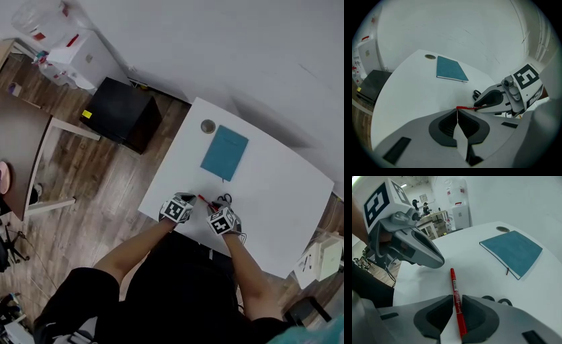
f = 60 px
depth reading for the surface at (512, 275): 11.0 centimetres
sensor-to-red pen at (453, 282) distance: 12.1 centimetres
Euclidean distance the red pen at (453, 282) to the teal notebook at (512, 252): 17.4 centimetres
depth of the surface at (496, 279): 11.5 centimetres
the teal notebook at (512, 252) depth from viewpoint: 13.9 centimetres
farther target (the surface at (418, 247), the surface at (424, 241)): the surface at (424, 241)
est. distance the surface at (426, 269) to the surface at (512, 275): 22.3 centimetres
